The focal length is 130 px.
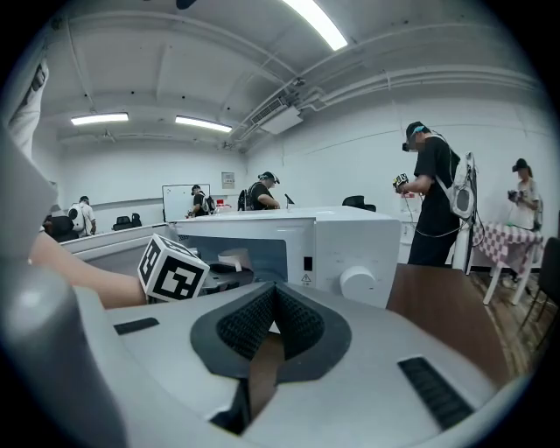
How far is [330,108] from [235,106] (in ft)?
6.690

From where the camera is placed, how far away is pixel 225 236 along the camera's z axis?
0.730 feet

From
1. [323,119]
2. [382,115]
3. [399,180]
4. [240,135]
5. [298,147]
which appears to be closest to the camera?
[399,180]

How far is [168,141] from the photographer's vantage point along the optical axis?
269.4 cm

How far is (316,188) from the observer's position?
2.646 metres

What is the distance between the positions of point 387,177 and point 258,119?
2641 millimetres

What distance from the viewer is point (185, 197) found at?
291.0 centimetres

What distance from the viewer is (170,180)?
2915 millimetres

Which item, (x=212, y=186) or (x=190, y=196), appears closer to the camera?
(x=190, y=196)

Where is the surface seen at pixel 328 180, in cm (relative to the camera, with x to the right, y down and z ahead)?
(97.0, -76.8, 242.7)

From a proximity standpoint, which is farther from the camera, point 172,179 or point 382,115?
point 172,179

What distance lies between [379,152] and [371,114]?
700 mm

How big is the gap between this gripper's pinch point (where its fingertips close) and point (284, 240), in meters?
0.084

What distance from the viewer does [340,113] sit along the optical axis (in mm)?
1938

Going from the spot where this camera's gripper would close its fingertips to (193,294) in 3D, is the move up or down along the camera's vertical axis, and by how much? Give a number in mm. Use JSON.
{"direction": "down", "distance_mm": 52}

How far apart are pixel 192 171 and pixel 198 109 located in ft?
5.519

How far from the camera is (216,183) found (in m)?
3.791

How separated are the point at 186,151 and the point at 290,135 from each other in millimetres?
2915

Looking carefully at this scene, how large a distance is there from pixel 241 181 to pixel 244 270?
4.485 meters

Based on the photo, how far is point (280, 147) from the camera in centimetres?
316.1

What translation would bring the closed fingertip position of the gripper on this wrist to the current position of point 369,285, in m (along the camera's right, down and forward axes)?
(0.100, 0.014, 0.005)

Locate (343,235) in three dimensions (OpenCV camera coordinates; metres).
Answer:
(0.067, 0.016, 0.128)

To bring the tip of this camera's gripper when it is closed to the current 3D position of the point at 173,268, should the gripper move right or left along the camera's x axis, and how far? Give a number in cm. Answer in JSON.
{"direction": "left", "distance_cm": 12.3}

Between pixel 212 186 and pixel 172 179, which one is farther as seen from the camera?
pixel 212 186

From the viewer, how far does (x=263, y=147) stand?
361.3 centimetres

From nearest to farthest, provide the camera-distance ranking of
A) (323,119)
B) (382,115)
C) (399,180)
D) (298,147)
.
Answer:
1. (399,180)
2. (382,115)
3. (323,119)
4. (298,147)

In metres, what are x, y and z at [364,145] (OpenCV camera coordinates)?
(1.432, -1.244, 1.814)
